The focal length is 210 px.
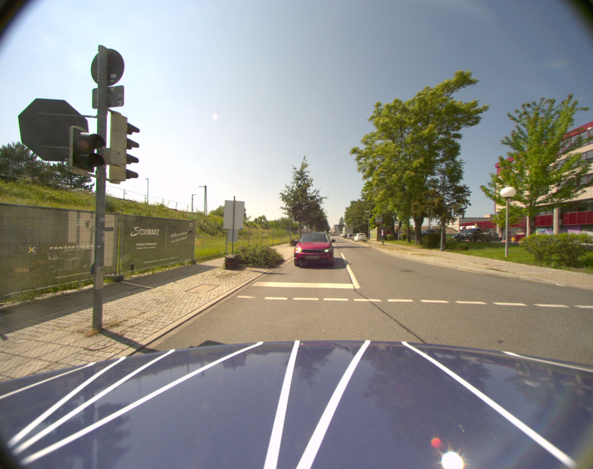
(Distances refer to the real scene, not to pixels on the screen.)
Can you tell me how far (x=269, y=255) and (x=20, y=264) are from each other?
23.5 feet

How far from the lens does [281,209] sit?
79.9ft

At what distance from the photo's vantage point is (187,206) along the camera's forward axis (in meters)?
41.8

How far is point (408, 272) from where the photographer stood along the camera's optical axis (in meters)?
8.37

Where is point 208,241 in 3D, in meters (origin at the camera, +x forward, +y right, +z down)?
(20.82, -8.95, 0.51)

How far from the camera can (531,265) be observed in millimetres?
8680

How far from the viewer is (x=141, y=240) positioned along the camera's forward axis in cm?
673

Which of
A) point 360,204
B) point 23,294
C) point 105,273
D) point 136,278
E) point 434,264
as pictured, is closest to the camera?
point 23,294

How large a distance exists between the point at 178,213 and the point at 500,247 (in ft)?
136

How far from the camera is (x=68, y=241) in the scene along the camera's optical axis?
4891 mm

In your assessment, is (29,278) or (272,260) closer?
(29,278)

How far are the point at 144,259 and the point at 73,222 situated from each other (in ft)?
7.57

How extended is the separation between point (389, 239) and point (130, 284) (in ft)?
110

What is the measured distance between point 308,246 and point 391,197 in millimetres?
13627

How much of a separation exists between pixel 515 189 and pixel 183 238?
54.9ft

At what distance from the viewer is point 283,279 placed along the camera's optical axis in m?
7.53

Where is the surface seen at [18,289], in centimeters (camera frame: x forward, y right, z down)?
(421, -564, 106)

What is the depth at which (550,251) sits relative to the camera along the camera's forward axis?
8053 mm

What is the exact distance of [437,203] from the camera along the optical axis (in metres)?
14.3

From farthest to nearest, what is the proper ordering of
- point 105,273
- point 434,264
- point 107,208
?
point 107,208 → point 434,264 → point 105,273

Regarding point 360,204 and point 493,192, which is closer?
point 493,192

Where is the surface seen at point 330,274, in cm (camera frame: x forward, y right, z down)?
(849, 136, 151)

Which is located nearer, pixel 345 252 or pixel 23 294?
pixel 23 294
